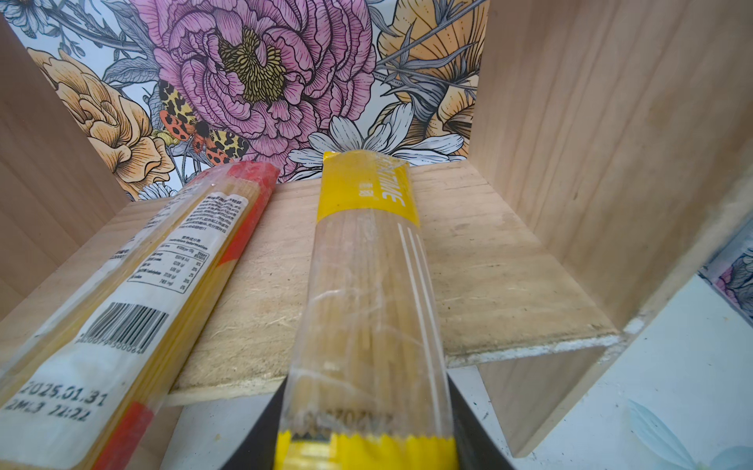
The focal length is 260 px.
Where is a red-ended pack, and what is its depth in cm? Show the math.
Pixel: (163, 261)
Edges: (82, 286), (191, 348)
Apparent size = sqrt((191 - 82)**2 + (348 - 286)**2) = 125 px
Actual size ~ 6.9 cm
Distance = focal length * actual size / apparent size = 260 * 6.9 / 125 = 14.4 cm
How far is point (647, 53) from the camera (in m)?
0.107
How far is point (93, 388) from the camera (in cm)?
10.6
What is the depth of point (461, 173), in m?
0.269
